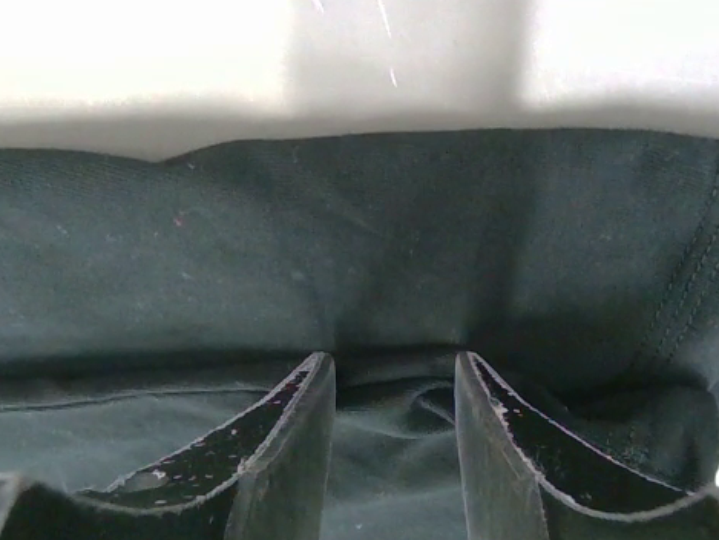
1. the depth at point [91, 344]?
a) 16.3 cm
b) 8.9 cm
a
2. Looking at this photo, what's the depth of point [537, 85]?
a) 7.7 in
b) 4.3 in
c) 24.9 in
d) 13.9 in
b
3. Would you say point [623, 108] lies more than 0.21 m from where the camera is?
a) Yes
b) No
b
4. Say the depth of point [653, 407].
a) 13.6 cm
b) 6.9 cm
a
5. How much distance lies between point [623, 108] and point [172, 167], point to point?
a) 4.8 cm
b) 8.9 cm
b
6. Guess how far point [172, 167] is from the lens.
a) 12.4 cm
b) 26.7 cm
a
